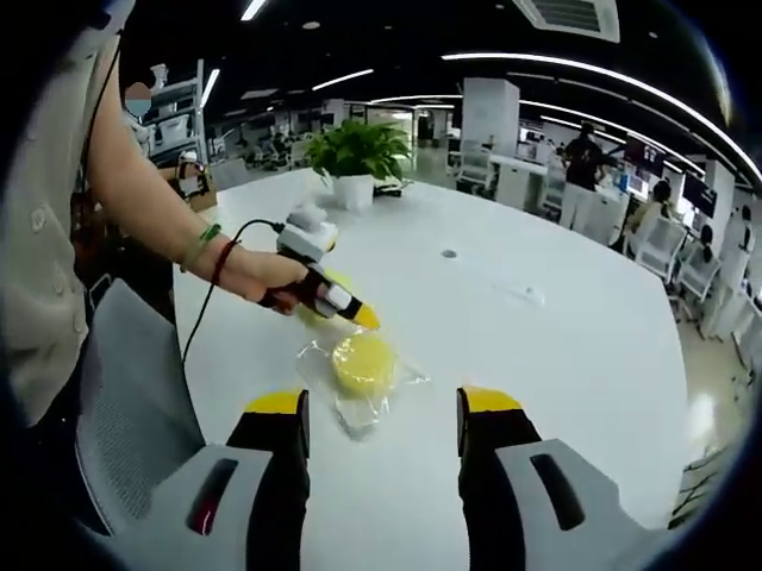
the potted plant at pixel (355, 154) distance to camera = 73.7 cm
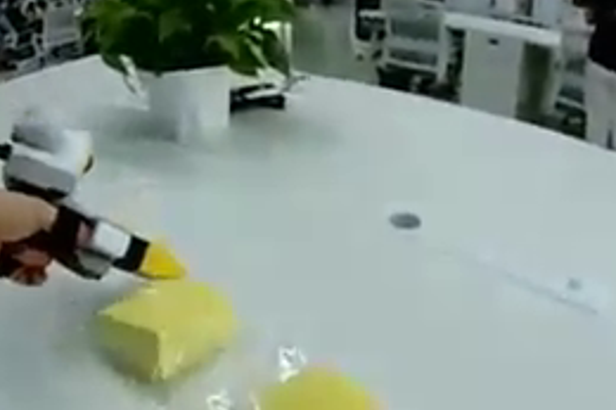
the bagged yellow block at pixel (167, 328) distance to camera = 37.5 cm
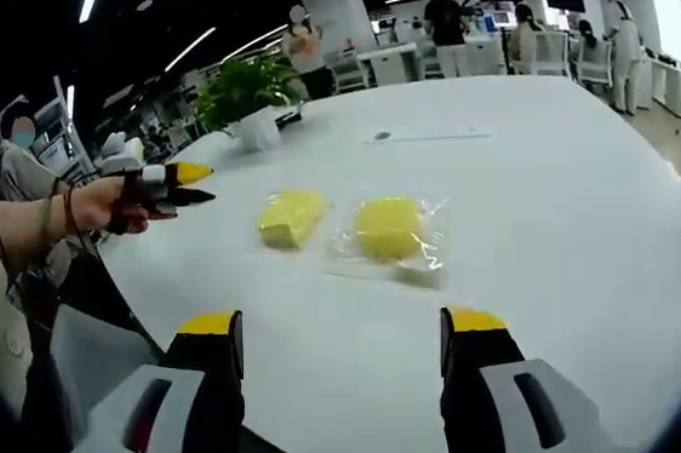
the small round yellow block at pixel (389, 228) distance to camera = 28.8 cm
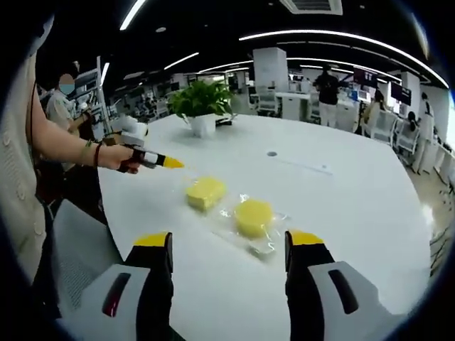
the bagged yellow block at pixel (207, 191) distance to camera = 37.3 cm
